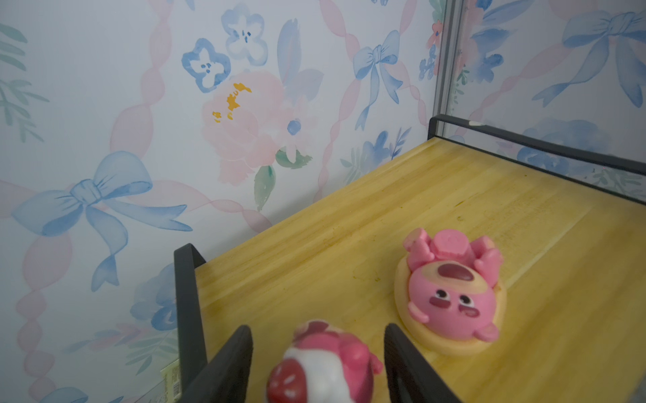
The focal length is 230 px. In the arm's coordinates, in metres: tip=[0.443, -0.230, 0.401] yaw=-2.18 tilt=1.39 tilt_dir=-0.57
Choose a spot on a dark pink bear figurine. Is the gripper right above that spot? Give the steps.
Dark pink bear figurine: at (325, 363)
Going straight down, the gripper lands at: (331, 373)
Error right in the picture: about 0.007 m (measured in the arm's xy plane; from this camera angle, the point appears left of the landing spot)
Error up in the picture: about -0.017 m (measured in the arm's xy plane; from this camera angle, the point appears above the landing spot)
Picture right, in the arm's axes = (cos(yaw), sin(yaw)) = (cos(-2.18), sin(-2.18)) = (-0.572, -0.820)
Picture up, in the arm's axes = (-sin(yaw), cos(yaw)) = (0.820, -0.572)
Move = error right * picture right + error up * picture up = 0.007 * (-0.572, -0.820) + (-0.017) * (0.820, -0.572) = (-0.018, 0.004) m
Goal = tip + move = (0.443, -0.230) + (-0.018, 0.004) = (0.425, -0.226) m
Length of the move = sqrt((-0.018)^2 + 0.004^2) = 0.018 m
Lined up (within 0.02 m)? 0.018 < 0.02, so yes
